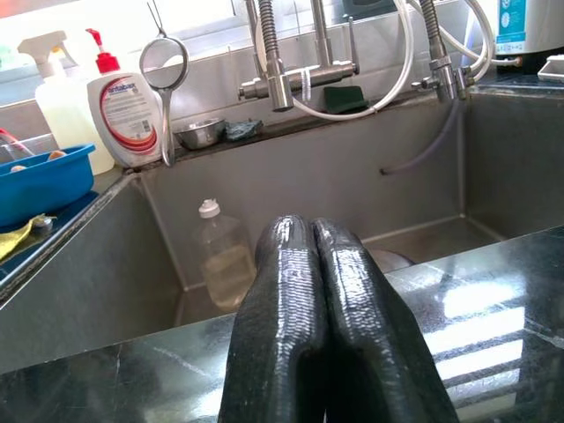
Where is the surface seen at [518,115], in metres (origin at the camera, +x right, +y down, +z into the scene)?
(0.301, -0.122, 0.440)

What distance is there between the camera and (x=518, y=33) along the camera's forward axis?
49.1 centimetres

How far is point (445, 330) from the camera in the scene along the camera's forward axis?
121 millimetres

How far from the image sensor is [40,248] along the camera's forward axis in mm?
294

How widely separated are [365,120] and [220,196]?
259 mm

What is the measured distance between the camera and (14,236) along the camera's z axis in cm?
33.1

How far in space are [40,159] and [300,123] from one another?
1.234ft

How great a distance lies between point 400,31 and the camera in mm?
566

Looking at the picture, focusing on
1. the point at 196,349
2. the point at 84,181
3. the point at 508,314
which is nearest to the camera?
the point at 508,314

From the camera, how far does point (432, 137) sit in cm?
57.3

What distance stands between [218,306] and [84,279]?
0.259 meters

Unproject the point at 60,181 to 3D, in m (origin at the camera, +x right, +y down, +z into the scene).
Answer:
(-0.250, -0.034, 0.393)

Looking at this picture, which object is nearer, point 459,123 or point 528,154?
point 528,154

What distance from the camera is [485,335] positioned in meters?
0.116

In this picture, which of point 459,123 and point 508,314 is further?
point 459,123

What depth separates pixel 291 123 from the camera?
0.565m

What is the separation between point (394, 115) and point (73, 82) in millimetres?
486

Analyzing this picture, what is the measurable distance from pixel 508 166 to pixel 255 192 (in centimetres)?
37.2

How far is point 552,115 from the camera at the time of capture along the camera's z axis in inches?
15.50

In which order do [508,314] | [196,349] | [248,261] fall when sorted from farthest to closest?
[248,261], [196,349], [508,314]

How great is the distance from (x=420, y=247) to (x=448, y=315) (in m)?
0.489

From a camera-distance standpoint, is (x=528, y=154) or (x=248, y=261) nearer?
(x=528, y=154)

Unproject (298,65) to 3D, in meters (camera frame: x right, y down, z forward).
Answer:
(0.026, -0.234, 0.563)
